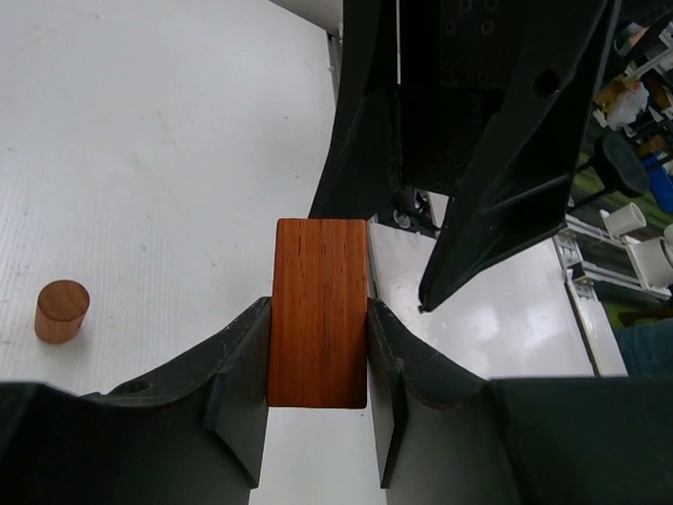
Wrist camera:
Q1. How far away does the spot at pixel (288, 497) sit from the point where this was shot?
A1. 0.356 m.

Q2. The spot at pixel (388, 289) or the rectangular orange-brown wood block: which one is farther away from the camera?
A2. The spot at pixel (388, 289).

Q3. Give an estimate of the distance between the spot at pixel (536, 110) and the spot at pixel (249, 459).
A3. 0.130 m.

